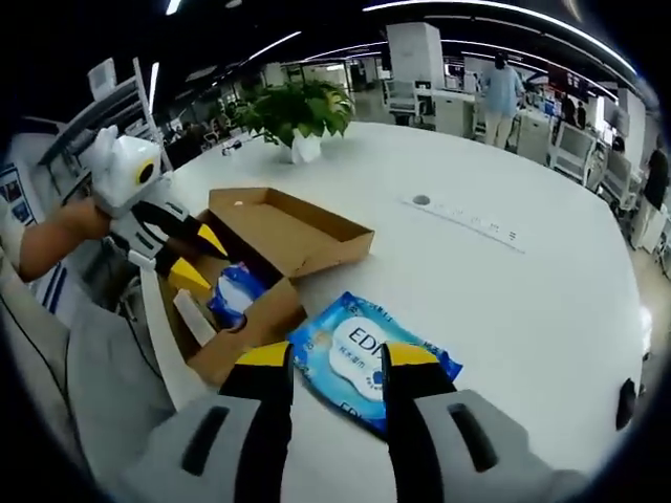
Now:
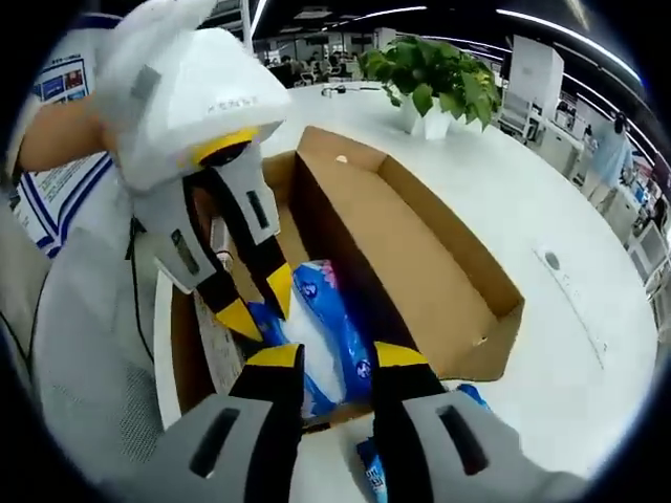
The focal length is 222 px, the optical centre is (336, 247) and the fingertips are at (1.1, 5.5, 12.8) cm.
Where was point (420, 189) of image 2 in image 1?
[294, 201]
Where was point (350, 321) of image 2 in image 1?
[259, 283]
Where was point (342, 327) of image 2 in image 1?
[255, 287]
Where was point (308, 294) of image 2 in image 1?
[233, 277]
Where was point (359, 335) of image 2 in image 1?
[263, 288]
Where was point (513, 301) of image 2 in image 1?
[360, 233]
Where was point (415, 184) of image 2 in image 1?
[290, 200]
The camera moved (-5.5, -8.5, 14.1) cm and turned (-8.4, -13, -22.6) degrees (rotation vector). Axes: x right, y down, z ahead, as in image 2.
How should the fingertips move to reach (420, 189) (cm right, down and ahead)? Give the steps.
Same point in image 1: (294, 201)
Lens distortion: too large to triangulate
Estimated depth ≈ 28.3 cm
Right of the camera ≈ 11.7 cm
Down from the camera ≈ -8.1 cm
From the fingertips = (right, down, depth) - fingertips = (11.7, -8.1, 28.3) - (1.1, 5.5, 12.8) = (10.6, -13.6, 15.5) cm
Between the fingers? no
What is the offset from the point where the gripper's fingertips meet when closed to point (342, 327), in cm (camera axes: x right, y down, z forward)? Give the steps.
Same point in image 1: (255, 287)
Lens distortion: small
Corrected for the turn = (255, 287) rotated by (8.4, 13, 22.6) degrees = (306, 231)
Parallax in y = 231 - 327 = -96 px
Pixels from centre = 231 - 247 = -16 px
Depth = (focal length * move down - pixels from centre * move ahead) / parallax = (222 * (-8.5) - (-16) * 14.1) / (-96) = (-1887 - (-225.6)) / (-96) = -1661.4 / (-96) = 17.3 cm
Right of the camera ≈ 0.5 cm
Down from the camera ≈ 6.5 cm
From the fingertips = (right, down, depth) - fingertips = (0.5, 6.5, 17.3) - (1.1, 5.5, 12.8) = (-0.6, 1.0, 4.5) cm
Between the fingers? no
